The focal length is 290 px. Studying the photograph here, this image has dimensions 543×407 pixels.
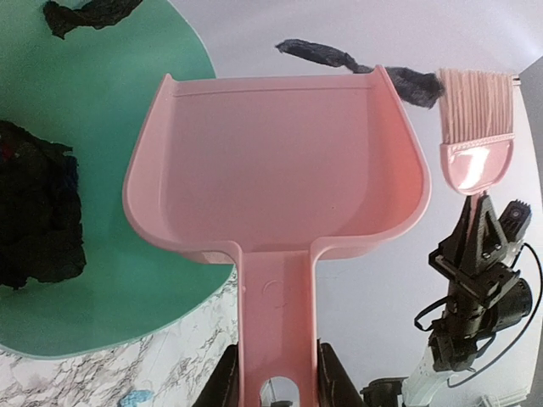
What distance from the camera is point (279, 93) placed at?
164 mm

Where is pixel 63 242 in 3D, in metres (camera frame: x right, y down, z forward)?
(-0.229, 0.035, 0.247)

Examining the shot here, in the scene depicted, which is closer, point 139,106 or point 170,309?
point 170,309

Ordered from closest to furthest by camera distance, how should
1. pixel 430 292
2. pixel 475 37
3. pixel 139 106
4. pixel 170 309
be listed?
pixel 170 309, pixel 139 106, pixel 475 37, pixel 430 292

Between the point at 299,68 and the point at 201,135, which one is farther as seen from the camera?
the point at 299,68

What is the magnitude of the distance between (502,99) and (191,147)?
0.894ft

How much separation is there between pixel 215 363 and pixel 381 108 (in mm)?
619

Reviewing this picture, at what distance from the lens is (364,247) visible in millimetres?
99

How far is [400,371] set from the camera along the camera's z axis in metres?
0.740

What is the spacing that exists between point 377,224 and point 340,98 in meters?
0.079

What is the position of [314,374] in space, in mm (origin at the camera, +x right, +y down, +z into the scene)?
(11, 50, 77)

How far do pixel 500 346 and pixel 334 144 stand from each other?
94.3cm

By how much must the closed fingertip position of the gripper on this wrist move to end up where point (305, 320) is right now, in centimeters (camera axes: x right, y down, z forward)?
(0.9, -1.6, -0.4)

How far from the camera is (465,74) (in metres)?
0.184

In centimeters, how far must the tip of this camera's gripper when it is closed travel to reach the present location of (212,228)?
7.0

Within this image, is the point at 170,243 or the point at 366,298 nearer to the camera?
the point at 170,243

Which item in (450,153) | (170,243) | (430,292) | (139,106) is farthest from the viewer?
(430,292)

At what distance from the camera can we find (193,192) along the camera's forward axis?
14.4 centimetres

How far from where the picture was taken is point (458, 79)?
184mm

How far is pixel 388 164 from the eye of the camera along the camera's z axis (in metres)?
0.142

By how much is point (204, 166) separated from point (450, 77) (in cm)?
19.7

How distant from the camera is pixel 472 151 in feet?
0.672

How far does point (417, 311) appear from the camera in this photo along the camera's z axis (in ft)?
2.363

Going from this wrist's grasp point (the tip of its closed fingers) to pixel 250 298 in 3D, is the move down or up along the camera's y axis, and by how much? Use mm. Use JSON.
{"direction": "up", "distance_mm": 24}

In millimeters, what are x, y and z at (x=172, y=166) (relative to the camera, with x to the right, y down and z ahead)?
(-57, -23, 149)

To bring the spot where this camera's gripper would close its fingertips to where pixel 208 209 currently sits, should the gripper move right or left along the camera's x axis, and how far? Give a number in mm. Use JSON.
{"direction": "left", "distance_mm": 35}

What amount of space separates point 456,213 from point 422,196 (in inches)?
28.29
